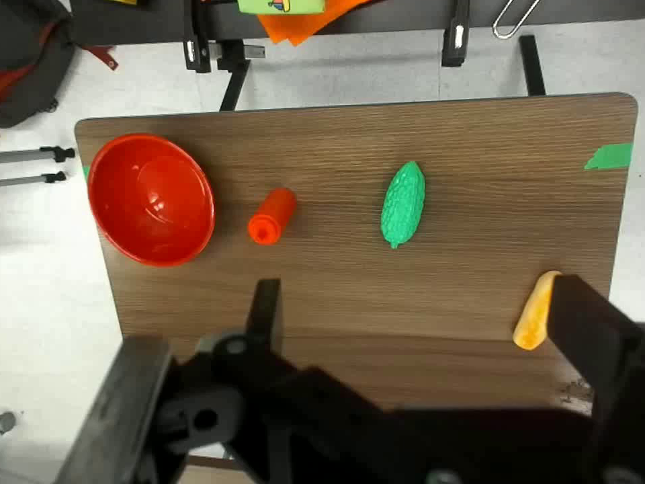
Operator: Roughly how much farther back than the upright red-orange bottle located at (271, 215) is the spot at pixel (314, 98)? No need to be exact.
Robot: approximately 72 cm
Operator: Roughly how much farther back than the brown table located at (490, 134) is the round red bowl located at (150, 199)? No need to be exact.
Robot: approximately 9 cm
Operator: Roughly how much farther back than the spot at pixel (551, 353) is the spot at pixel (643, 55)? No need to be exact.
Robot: approximately 46 cm
